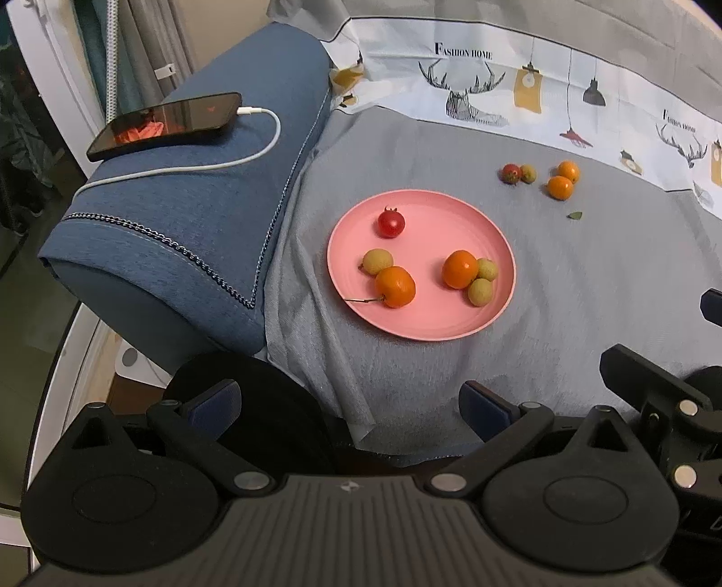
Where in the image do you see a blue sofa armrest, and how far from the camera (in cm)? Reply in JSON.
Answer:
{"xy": [194, 216], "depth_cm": 22.9}

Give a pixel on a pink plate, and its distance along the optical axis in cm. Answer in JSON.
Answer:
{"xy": [452, 316], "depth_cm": 32.0}

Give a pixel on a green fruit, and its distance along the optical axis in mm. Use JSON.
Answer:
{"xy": [527, 173], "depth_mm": 428}

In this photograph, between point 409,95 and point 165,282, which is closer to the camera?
point 165,282

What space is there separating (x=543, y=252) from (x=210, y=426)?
15.75 inches

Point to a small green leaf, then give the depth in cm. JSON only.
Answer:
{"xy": [576, 216], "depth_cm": 39.7}

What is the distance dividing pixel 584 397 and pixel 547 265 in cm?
16.4

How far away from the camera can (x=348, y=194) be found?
1.337 feet

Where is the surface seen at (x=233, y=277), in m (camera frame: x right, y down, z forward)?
(-0.098, -0.021, 0.264)

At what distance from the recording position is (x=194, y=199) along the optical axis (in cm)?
23.3

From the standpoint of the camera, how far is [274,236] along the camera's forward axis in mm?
356

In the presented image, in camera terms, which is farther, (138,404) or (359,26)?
(138,404)

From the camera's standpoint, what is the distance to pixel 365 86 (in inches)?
22.89

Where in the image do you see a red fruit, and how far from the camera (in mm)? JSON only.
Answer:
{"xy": [391, 223], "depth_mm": 361}

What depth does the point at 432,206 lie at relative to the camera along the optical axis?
38.6cm

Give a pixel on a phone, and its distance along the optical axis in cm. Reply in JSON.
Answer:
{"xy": [165, 124], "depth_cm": 24.6}

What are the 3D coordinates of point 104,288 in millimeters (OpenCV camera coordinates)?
(-189, -10, 204)

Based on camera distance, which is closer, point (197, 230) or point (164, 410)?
point (164, 410)

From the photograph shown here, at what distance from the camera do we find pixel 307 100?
0.42 meters

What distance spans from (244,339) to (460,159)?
0.41m

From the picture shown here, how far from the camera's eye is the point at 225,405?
11.9cm

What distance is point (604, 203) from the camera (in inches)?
16.14

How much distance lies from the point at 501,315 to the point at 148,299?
31.9 cm
